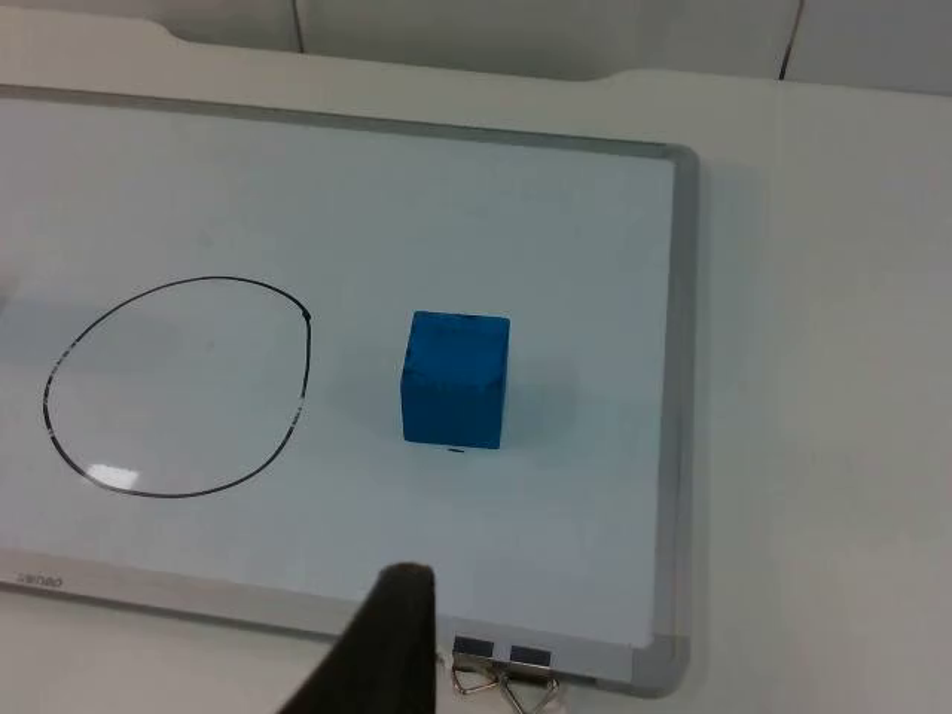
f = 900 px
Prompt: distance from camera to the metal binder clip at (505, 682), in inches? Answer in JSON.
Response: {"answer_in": 15.3}

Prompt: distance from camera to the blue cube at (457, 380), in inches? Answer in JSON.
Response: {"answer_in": 17.0}

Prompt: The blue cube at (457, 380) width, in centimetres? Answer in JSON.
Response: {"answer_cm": 4.9}

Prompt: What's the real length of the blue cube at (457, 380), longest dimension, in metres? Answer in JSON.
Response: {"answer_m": 0.069}

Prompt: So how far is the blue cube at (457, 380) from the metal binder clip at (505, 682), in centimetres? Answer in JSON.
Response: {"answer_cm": 13.8}

